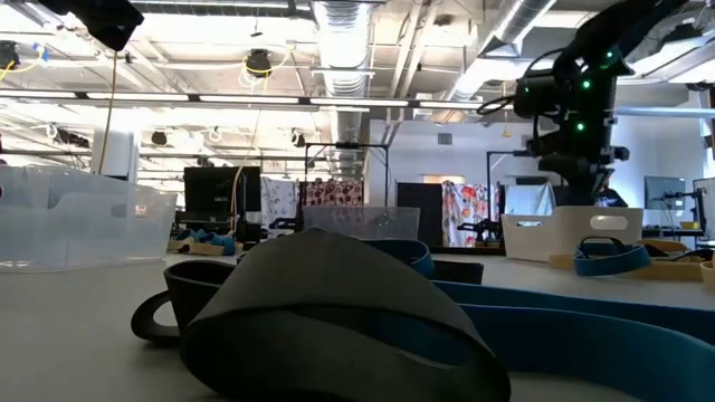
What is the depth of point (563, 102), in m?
0.556
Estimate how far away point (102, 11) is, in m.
0.378
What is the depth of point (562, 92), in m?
0.548
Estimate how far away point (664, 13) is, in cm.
48.0
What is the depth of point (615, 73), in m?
0.493
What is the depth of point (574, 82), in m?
0.524
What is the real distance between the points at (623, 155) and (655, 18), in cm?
18.9
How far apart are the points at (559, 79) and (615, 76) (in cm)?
6.9
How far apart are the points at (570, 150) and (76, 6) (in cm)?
64.1
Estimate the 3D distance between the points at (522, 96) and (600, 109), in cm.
11.0
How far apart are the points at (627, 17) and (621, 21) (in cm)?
0.8
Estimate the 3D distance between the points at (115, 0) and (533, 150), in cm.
57.8
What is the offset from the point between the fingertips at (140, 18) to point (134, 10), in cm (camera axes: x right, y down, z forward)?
-0.3, -0.6, -0.5
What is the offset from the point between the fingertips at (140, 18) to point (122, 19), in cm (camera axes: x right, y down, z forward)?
-1.7, 0.3, -0.3
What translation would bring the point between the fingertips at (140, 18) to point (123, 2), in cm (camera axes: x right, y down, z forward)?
-1.3, -1.2, -0.8
